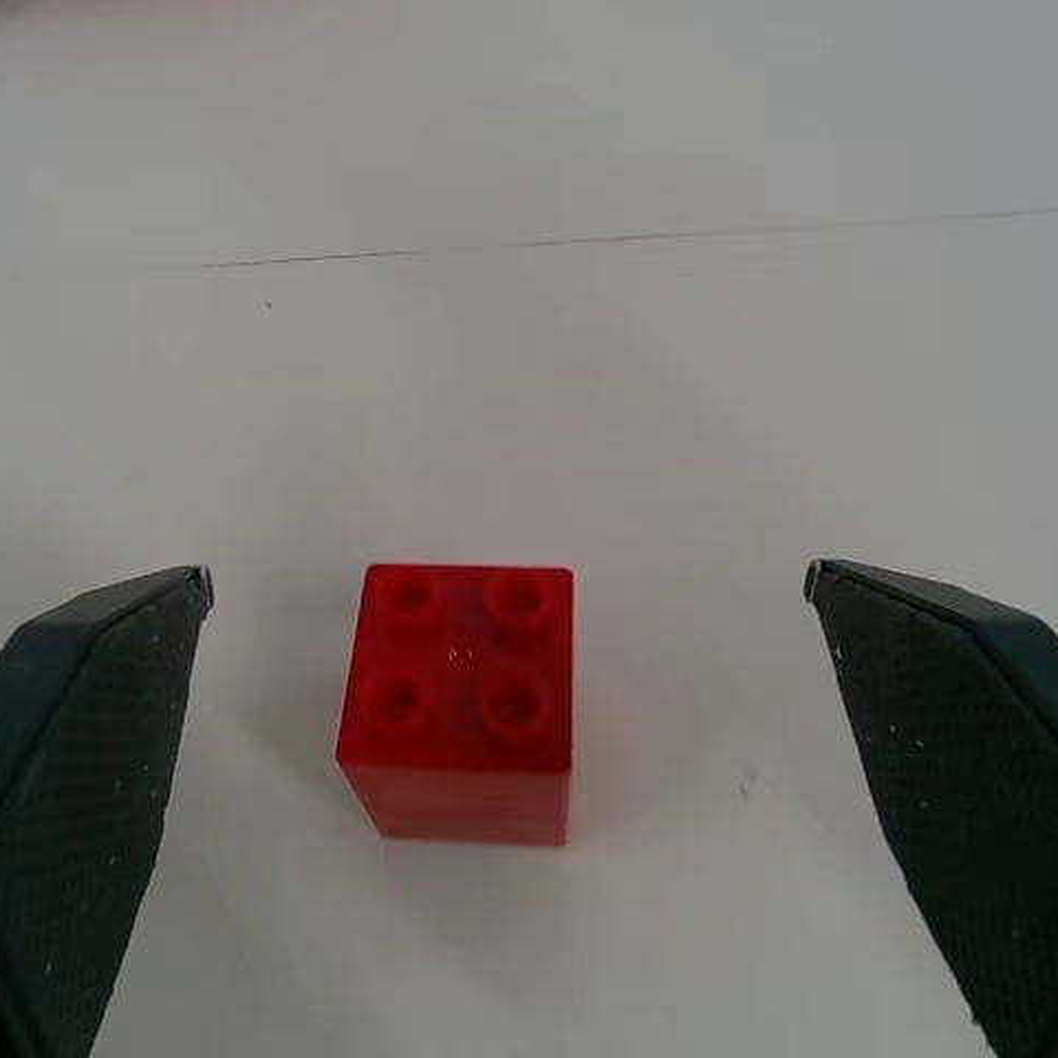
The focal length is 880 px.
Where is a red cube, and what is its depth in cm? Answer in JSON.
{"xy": [455, 721], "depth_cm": 11.5}
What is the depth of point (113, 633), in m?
0.08
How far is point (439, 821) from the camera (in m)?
0.13
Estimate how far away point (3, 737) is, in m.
0.06
